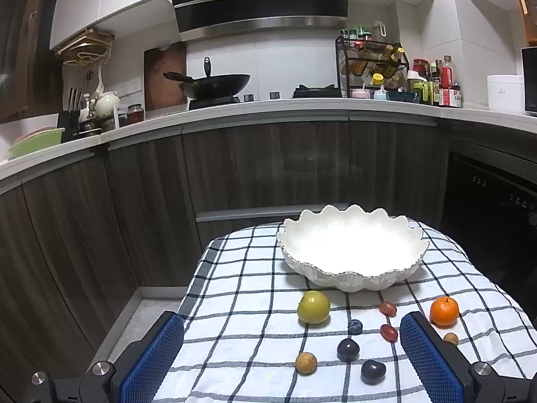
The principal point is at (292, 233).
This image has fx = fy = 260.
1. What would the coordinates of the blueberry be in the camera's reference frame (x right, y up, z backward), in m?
(0.088, -0.120, -0.341)
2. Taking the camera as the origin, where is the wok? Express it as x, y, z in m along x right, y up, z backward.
(-0.315, 0.631, -0.908)
